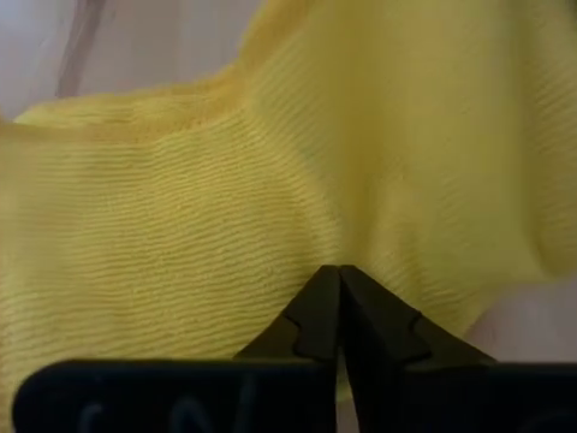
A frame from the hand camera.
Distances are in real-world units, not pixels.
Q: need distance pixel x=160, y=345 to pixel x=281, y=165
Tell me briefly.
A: About 5.9 centimeters, straight-line.
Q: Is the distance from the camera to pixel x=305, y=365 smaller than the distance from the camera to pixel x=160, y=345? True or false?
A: True.
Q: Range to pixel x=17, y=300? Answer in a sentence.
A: I'd estimate 10.3 centimeters.
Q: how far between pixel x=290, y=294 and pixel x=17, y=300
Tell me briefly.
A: Straight line: 7.0 centimeters.
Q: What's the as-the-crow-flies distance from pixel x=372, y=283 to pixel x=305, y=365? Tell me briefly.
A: approx 5.9 centimeters
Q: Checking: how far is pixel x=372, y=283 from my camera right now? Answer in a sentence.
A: The camera is 9.1 centimeters from pixel x=372, y=283.
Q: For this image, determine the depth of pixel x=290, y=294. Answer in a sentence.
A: The depth is 10.6 centimeters.
